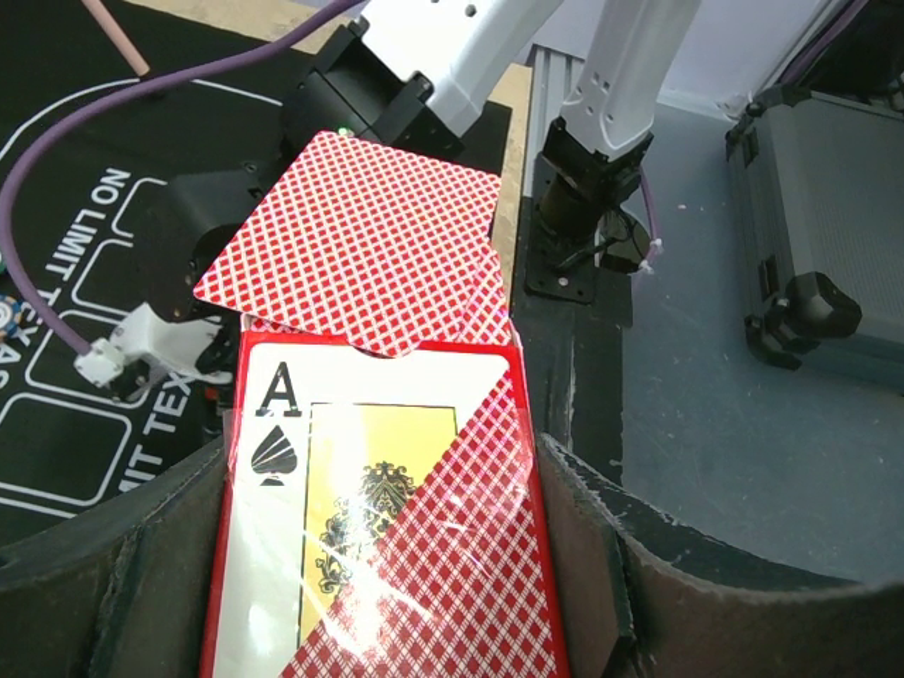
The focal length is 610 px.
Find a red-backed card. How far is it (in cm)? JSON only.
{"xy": [349, 260], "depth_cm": 15.1}
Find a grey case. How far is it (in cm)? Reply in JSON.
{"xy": [873, 300], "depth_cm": 54.7}
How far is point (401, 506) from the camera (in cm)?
11.6
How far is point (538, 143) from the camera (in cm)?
71.5
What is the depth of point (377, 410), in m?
0.127
